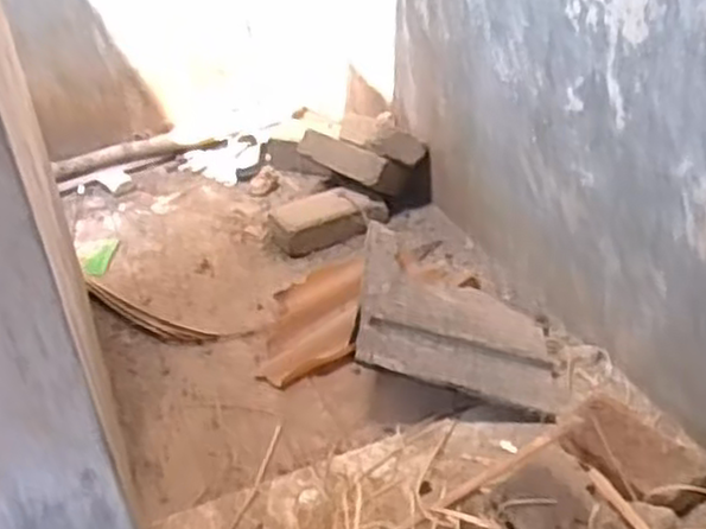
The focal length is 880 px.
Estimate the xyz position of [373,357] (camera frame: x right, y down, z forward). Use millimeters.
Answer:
(27, 125, 1199)

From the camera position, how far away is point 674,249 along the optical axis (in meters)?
1.094

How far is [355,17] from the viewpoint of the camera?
6.914 ft

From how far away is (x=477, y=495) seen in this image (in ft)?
3.409

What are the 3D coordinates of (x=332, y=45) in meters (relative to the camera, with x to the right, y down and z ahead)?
(-0.050, -0.536, 2.127)

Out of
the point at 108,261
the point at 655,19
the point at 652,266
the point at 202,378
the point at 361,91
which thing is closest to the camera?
the point at 655,19

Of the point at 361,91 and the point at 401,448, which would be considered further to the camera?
the point at 361,91

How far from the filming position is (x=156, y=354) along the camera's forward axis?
142.3 cm

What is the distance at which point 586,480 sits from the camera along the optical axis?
1.095 metres

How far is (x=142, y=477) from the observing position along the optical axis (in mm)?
1208

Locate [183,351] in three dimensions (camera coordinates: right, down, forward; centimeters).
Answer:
(-27.7, 14.1, 142.8)

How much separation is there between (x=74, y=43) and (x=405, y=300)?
3.388ft

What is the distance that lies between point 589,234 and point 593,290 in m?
0.091

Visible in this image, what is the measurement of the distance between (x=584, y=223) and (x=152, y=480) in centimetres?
69.7

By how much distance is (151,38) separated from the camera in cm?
194.8

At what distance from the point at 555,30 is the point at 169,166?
1.004 m

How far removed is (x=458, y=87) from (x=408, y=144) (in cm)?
19.1

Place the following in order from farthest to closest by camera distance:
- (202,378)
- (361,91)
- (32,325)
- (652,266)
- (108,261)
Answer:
(361,91), (108,261), (202,378), (652,266), (32,325)

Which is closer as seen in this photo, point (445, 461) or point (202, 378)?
point (445, 461)

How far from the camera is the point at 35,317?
26.44 inches

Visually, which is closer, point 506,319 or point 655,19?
point 655,19

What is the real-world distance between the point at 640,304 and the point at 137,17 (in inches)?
50.06

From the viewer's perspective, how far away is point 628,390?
1.246m
